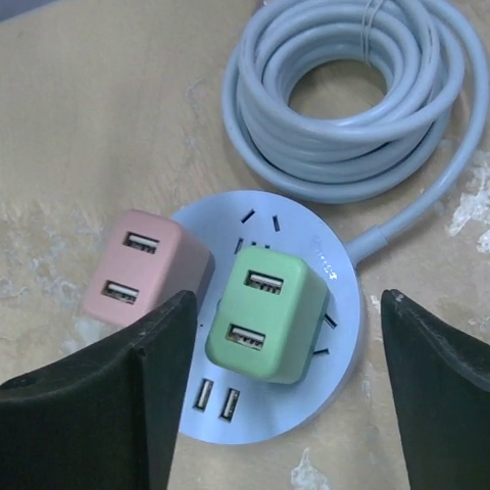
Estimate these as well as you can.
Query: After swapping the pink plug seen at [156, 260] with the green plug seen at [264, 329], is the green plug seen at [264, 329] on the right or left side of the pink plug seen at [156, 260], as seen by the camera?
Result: left
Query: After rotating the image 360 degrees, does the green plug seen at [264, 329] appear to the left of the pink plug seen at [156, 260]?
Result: no
